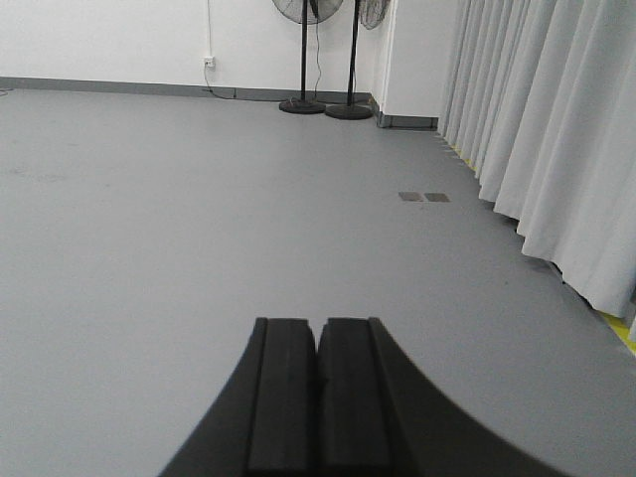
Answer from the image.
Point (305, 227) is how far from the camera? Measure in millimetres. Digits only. 2133
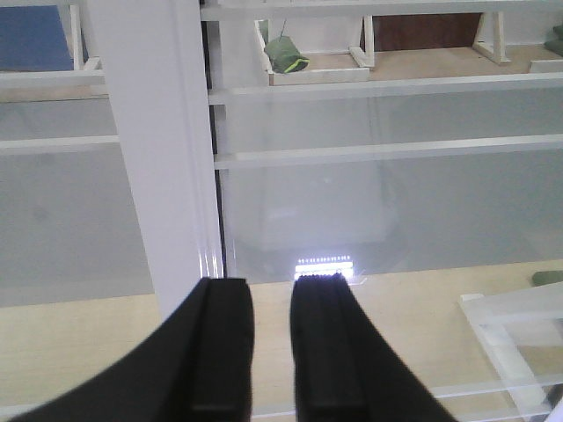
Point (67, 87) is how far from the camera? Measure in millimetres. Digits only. 389
